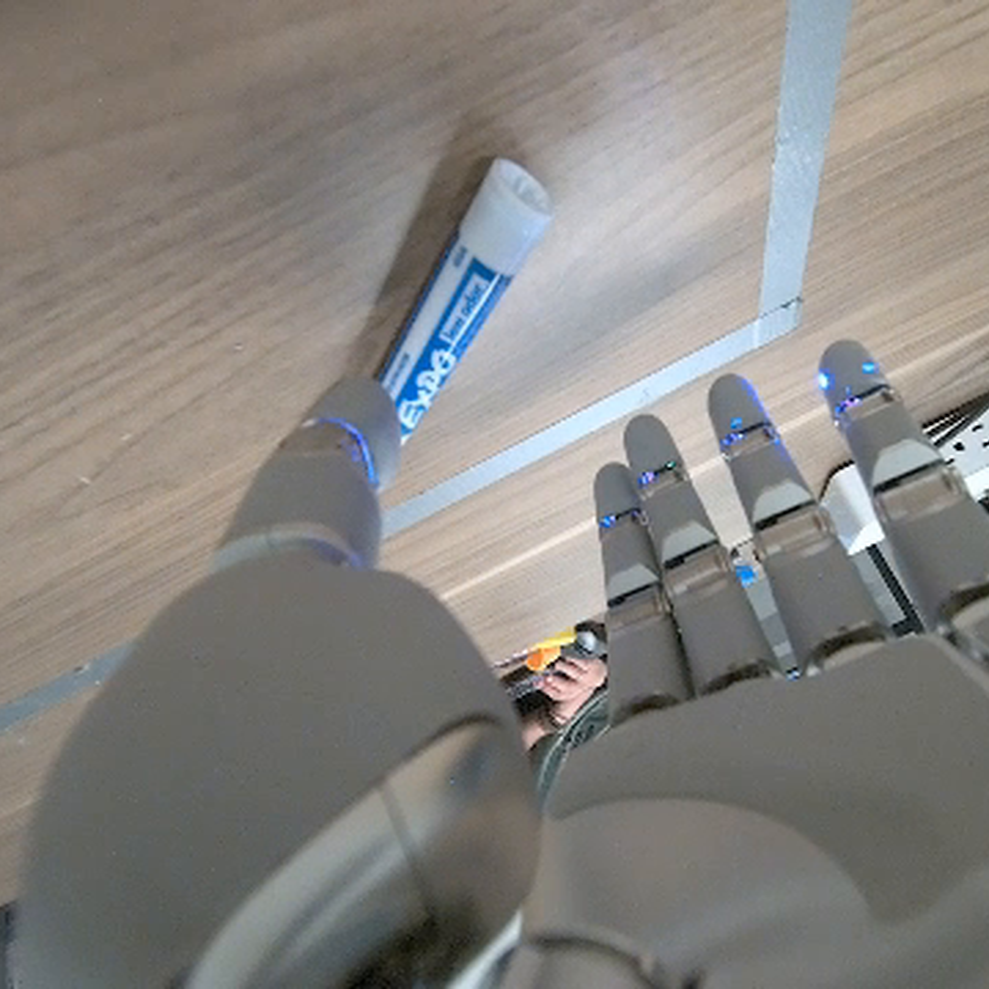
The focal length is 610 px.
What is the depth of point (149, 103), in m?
0.118
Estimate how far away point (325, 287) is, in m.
0.166
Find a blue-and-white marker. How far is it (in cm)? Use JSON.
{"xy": [506, 221], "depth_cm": 15.4}
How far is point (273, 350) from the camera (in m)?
0.177
